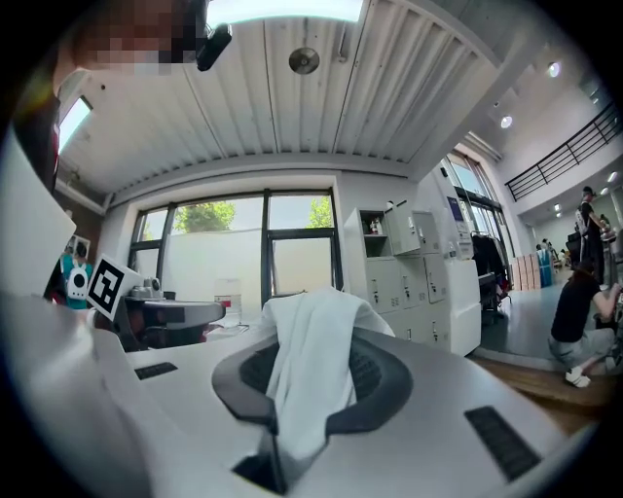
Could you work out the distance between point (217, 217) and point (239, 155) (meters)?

Straight line: 0.954m.

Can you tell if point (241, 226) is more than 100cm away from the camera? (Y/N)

Y.

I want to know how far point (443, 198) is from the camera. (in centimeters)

206.6cm or so.

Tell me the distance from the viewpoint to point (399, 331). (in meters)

The camera is 1.065m from point (399, 331).

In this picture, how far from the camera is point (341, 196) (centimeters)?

I'd estimate 180.6cm.

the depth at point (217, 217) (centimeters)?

193.7cm, roughly.

